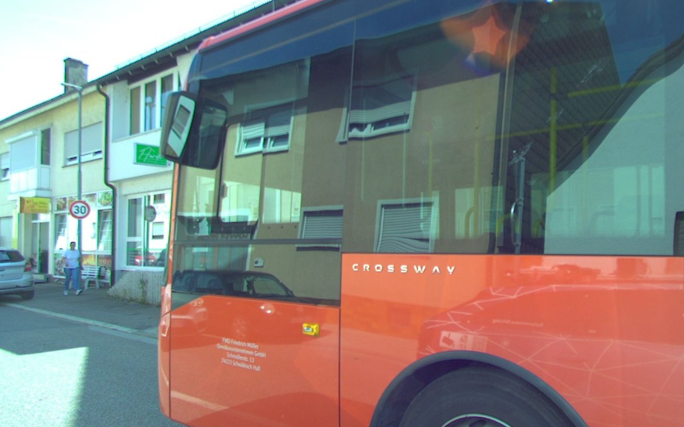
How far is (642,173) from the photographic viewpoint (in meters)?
1.71

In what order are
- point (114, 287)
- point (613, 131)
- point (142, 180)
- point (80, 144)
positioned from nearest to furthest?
1. point (613, 131)
2. point (114, 287)
3. point (142, 180)
4. point (80, 144)

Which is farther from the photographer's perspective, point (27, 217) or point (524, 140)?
point (27, 217)

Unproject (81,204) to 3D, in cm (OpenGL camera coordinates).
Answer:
(-819, 27, -1674)

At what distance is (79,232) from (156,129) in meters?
5.68

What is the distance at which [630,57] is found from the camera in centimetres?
170

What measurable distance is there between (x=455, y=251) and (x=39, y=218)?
24160 mm

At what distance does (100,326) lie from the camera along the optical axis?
10.6m

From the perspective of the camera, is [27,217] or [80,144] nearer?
[80,144]

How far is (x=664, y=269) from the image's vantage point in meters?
1.56

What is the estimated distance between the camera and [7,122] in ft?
72.3

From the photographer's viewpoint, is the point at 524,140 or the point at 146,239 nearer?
the point at 524,140

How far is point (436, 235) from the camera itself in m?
2.20

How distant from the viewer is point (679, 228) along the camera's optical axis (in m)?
1.61

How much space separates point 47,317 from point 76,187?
815 cm

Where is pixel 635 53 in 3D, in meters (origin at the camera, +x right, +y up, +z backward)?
(1.02, 0.54, -1.69)

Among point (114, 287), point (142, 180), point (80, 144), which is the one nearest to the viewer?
point (114, 287)

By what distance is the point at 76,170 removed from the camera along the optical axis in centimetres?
1936

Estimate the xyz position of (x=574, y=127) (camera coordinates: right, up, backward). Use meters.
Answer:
(0.89, 0.32, -1.86)

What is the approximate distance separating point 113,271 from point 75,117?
21.3 ft

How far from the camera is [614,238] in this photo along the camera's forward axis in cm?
170

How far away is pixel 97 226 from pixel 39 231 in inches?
239

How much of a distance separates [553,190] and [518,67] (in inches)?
19.4
